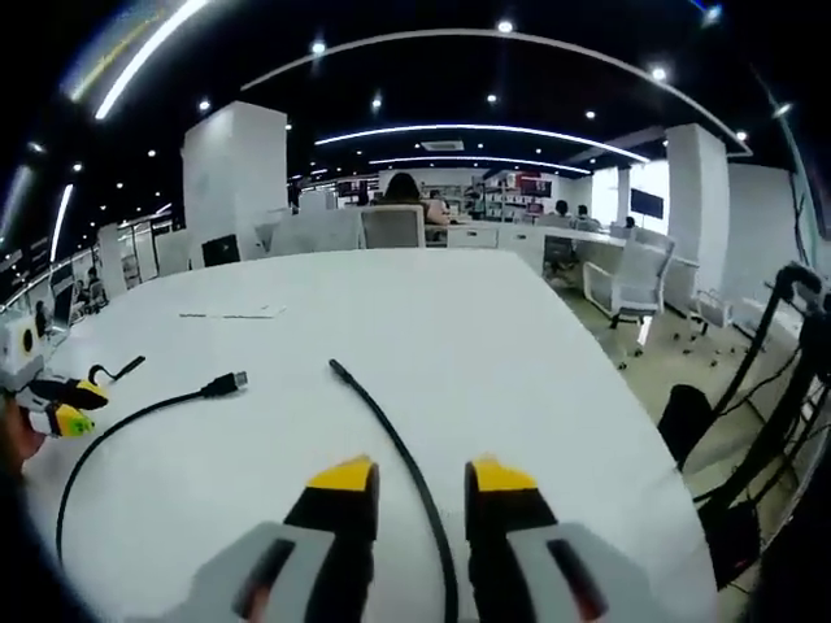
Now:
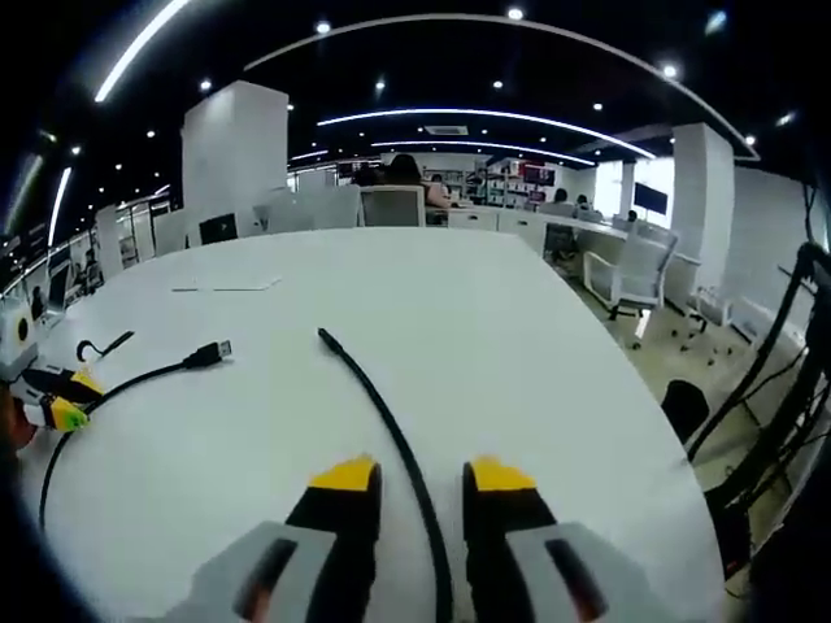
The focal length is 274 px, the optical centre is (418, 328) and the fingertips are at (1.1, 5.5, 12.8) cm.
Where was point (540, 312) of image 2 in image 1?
[537, 332]
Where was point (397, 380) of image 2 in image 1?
[404, 401]
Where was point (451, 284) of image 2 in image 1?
[452, 308]
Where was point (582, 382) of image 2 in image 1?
[575, 399]
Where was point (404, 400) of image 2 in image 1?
[409, 421]
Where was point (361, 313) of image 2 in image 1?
[367, 340]
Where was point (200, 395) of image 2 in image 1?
[218, 423]
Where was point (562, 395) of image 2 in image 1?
[556, 412]
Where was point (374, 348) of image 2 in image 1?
[381, 375]
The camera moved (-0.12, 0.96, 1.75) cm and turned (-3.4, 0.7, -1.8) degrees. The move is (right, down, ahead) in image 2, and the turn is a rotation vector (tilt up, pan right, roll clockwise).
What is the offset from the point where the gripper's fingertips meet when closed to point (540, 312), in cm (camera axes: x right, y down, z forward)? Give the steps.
Match in image 1: (537, 332)
Lens distortion: small
Without the rotation = (537, 332) rotated by (3.4, -0.7, 1.8) degrees = (533, 319)
Disparity in x = 533 − 540 = -7 px, too small to triangulate
Estimated depth ≈ 28.5 cm
Right of the camera ≈ 13.7 cm
Down from the camera ≈ -1.9 cm
From the fingertips = (right, down, depth) − fingertips = (13.7, -1.9, 28.5) − (1.1, 5.5, 12.8) = (12.6, -7.4, 15.7) cm
Between the fingers? no
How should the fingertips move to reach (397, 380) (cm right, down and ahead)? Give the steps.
Match in image 1: (404, 401)
Lens distortion: small
Without the rotation = (404, 401) rotated by (3.4, -0.7, 1.8) degrees = (399, 383)
Disparity in y = 383 − 380 = 3 px, too small to triangulate
Estimated depth ≈ 18.5 cm
Right of the camera = (x − centre x) × depth / focal length = (397 − 418) × 18.5 / 274 = -1.4 cm
Down from the camera = (y − centre y) × depth / focal length = (380 − 328) × 18.5 / 274 = 3.5 cm
From the fingertips = (right, down, depth) − fingertips = (-1.4, 3.5, 18.5) − (1.1, 5.5, 12.8) = (-2.5, -2.0, 5.7) cm
Between the fingers? no
